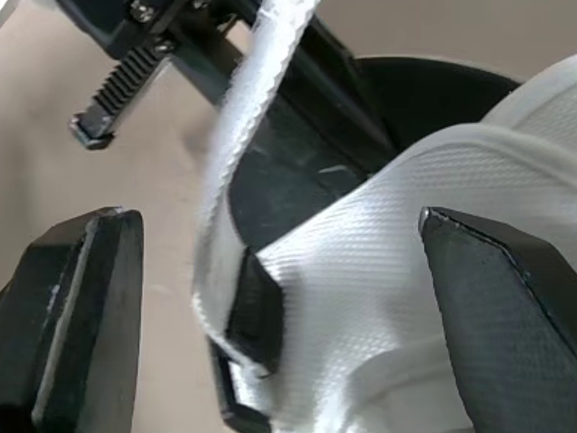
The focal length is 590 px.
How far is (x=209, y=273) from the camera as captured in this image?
0.358ft

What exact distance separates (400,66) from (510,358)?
0.087m

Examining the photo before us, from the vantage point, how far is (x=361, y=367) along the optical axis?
0.348 feet

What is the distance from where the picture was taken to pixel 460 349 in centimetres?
9.4

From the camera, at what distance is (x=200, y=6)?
136 mm

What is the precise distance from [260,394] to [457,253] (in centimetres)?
5.1

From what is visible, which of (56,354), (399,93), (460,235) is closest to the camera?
(56,354)

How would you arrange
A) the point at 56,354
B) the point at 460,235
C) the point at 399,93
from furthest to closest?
the point at 399,93
the point at 460,235
the point at 56,354

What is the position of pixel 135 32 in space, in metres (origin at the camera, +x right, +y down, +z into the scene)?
(-0.034, -0.040, 0.125)

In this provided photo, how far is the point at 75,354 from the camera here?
6.2 cm

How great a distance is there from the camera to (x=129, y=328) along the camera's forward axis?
86 millimetres

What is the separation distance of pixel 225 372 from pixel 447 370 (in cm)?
4.6

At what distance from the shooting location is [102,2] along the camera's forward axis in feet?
0.400

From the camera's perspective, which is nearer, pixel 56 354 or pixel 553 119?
pixel 56 354

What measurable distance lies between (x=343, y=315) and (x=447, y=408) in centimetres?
3.1

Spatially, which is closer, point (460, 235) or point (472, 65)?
point (460, 235)

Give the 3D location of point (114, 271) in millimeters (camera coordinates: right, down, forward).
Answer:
(-23, 7, 76)

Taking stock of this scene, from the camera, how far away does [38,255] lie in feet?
0.236

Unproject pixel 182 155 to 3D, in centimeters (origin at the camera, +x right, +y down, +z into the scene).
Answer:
(-3.7, -2.1, 19.8)

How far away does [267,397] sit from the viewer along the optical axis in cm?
12.3

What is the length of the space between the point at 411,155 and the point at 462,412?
5.2cm

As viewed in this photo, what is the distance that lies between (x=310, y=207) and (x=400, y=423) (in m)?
0.062
